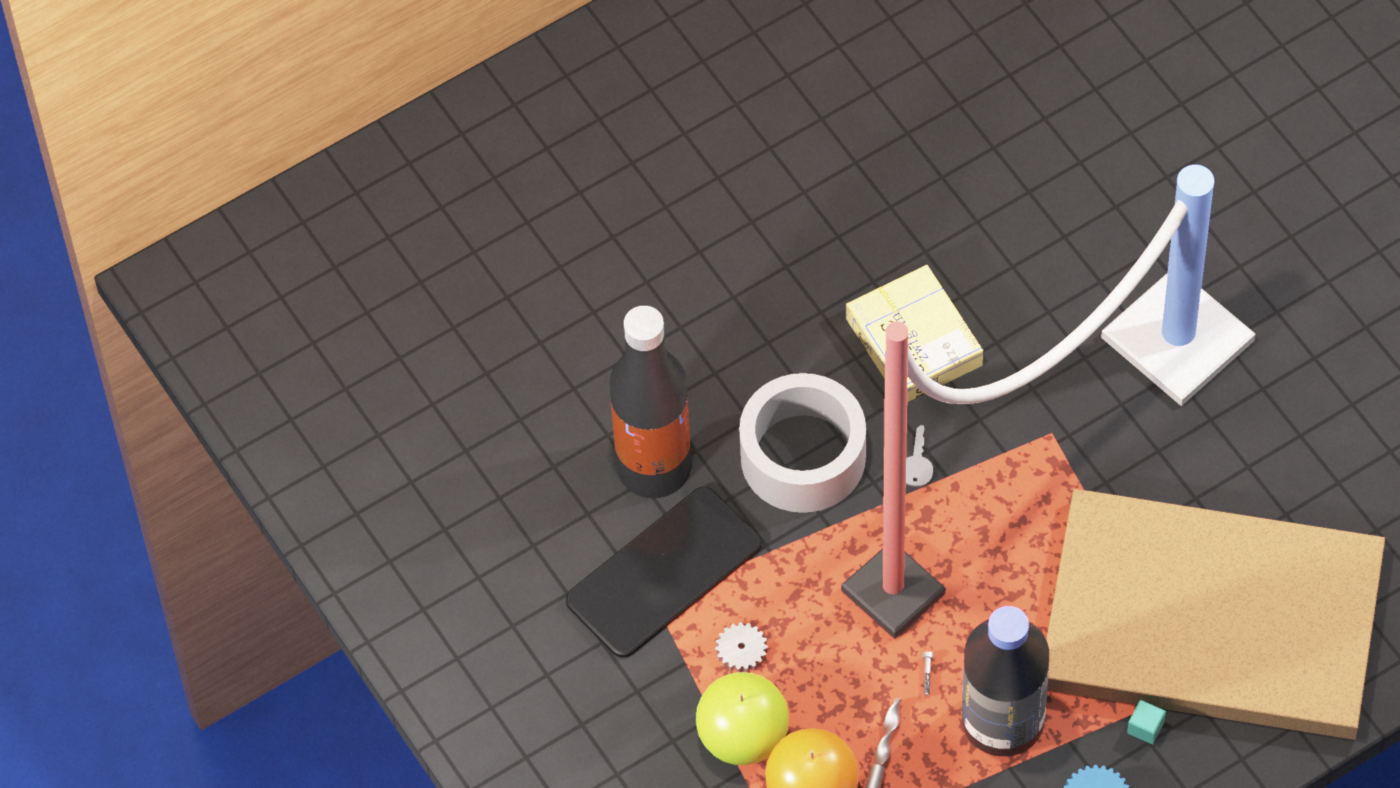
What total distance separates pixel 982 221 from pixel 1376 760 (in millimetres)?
957

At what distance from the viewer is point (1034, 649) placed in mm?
3876

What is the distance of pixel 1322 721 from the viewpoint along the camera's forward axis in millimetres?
3965

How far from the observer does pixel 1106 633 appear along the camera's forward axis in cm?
400.6

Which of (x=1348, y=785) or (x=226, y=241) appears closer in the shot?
(x=226, y=241)

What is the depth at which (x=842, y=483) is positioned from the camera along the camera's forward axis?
407.0cm

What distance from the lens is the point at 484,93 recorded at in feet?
14.070

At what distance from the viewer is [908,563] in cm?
404.9

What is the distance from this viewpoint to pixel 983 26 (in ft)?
14.132

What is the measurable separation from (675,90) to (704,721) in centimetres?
60.8

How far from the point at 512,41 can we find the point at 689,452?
0.436 meters

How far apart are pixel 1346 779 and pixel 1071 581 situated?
97.0cm

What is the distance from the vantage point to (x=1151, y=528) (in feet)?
13.285

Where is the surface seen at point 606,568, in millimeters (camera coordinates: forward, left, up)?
(4062, 74, -138)

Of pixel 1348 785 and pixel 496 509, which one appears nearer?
pixel 496 509

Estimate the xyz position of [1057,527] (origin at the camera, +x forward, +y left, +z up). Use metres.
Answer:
(4.078, -0.284, -0.106)

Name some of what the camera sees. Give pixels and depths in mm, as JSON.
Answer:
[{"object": "bolt", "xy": [927, 675], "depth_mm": 4011}, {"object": "key", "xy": [918, 464], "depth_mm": 4105}]
